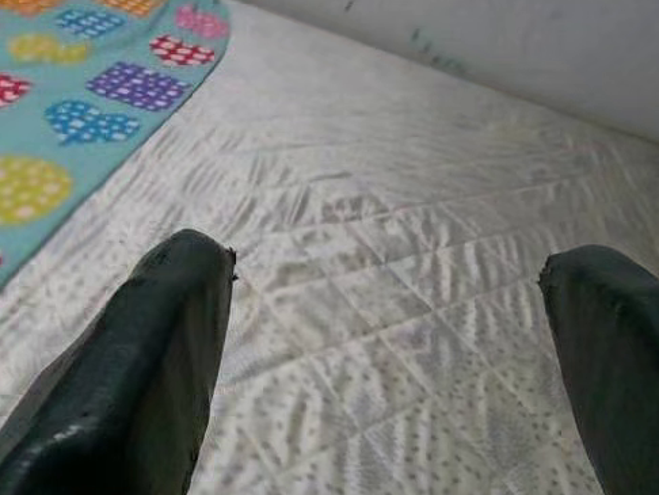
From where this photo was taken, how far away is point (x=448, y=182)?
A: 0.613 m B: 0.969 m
B
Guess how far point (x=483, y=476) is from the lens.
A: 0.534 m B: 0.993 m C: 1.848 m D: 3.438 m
A
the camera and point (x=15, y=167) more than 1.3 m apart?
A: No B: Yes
A
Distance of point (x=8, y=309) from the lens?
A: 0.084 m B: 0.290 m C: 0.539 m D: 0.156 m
C
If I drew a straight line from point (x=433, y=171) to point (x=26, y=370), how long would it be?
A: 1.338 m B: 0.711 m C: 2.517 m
B
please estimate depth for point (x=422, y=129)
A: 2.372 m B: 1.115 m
B
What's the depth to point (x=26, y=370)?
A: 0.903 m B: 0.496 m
B
